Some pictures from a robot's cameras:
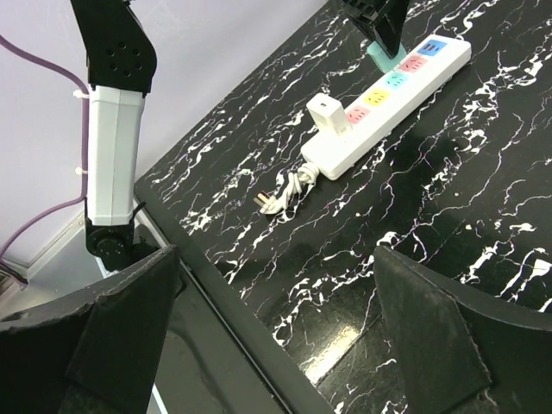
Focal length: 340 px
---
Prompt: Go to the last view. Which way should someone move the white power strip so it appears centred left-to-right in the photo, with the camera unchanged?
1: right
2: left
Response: 2

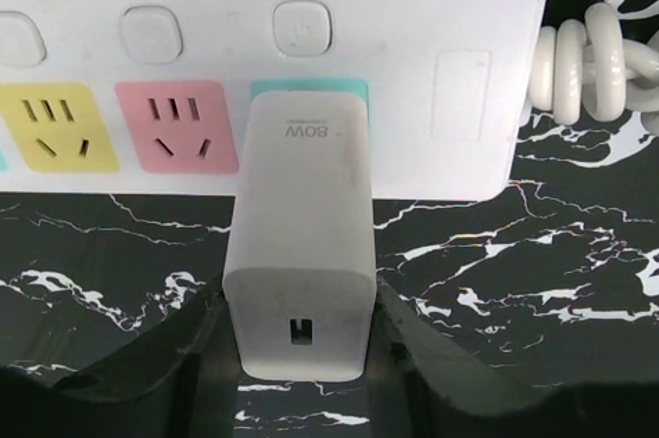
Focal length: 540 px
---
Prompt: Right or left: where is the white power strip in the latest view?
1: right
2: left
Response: 2

